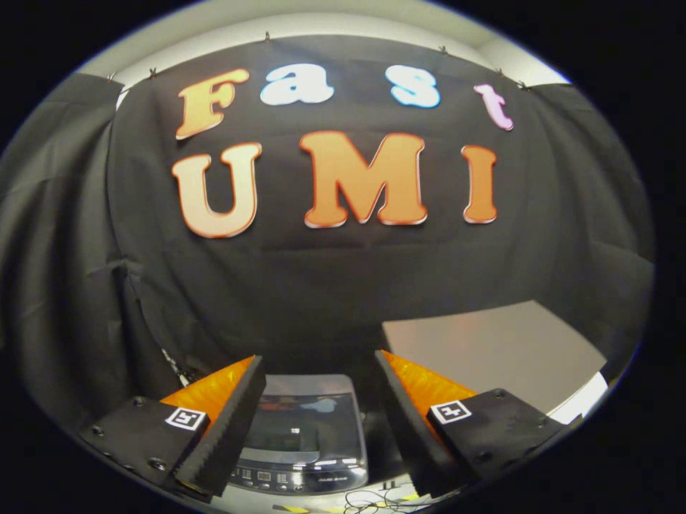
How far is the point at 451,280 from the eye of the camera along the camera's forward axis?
72.3cm

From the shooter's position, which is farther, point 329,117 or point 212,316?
point 212,316

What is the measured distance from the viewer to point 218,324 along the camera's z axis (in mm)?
713

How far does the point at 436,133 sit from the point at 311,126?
15.40 inches

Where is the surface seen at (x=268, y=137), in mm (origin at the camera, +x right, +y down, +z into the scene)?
(-202, -397, 550)

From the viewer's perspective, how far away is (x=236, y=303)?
0.694 meters

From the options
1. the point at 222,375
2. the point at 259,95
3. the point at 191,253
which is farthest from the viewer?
the point at 191,253

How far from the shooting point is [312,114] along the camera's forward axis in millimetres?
542

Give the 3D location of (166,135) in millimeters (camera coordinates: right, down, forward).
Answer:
(-590, -498, 498)

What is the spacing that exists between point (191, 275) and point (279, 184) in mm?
464

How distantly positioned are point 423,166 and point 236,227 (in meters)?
0.594

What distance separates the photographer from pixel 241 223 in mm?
617

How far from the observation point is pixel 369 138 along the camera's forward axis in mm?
575

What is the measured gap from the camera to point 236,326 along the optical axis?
71.7 centimetres

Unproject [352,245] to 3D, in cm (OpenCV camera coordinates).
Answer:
(2.8, -3.7, 66.5)

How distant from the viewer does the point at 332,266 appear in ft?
2.228

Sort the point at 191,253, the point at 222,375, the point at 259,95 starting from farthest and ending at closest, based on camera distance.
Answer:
the point at 191,253 > the point at 259,95 > the point at 222,375

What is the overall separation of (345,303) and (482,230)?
0.551 meters

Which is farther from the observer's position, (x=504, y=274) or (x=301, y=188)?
(x=504, y=274)

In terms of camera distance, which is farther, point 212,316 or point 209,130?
point 212,316

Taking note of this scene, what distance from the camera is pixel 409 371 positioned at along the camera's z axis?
0.375 ft

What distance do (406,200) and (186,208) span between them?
67.2 centimetres

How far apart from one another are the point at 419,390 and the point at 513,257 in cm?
90.5
